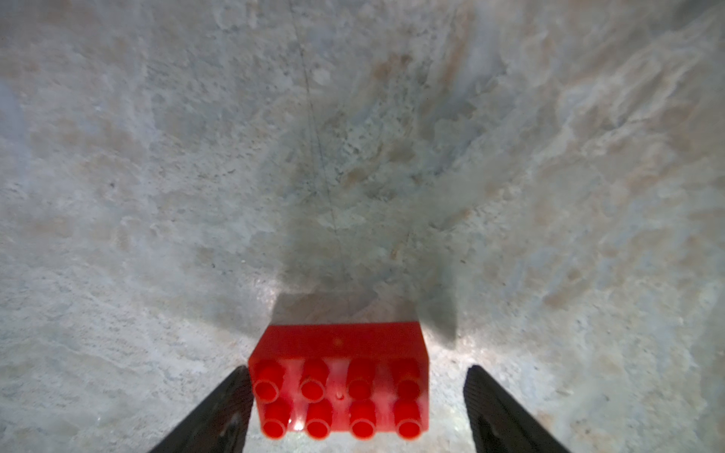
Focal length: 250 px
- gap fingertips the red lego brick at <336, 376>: 0.012 metres
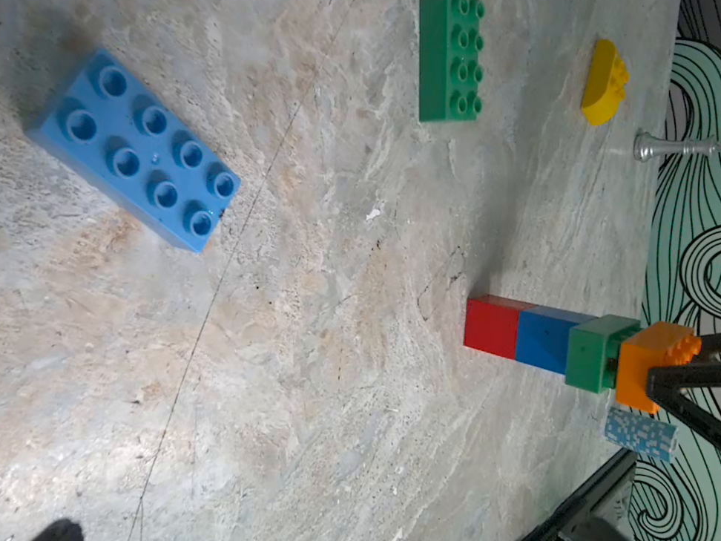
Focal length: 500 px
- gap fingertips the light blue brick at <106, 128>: 0.127 metres
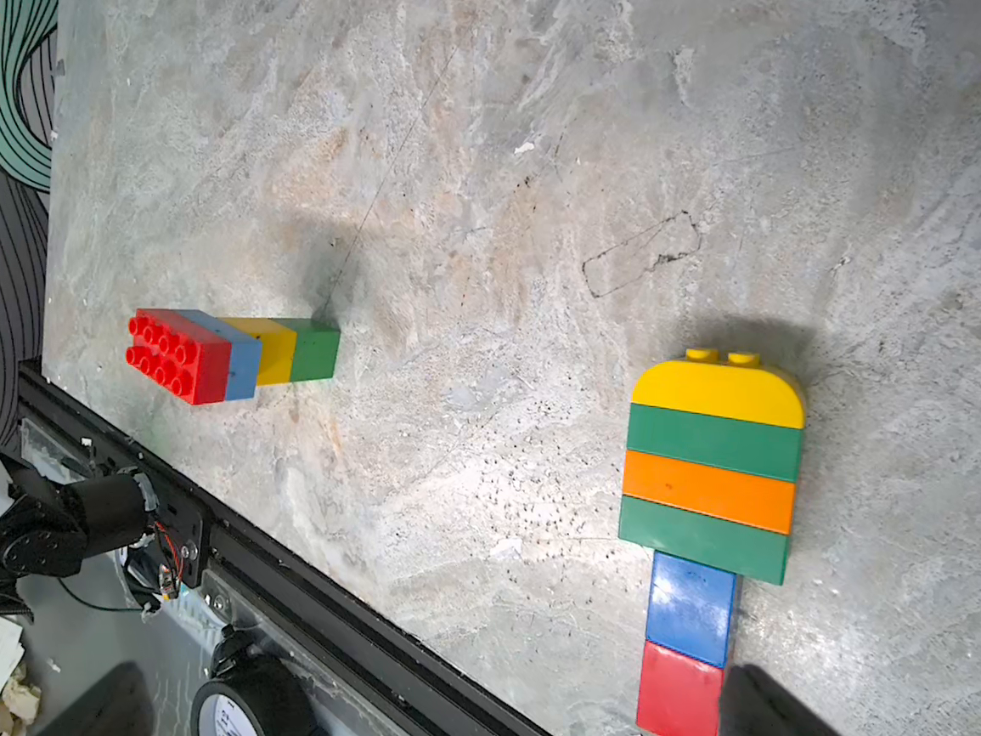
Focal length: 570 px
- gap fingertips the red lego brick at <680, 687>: 0.198 metres
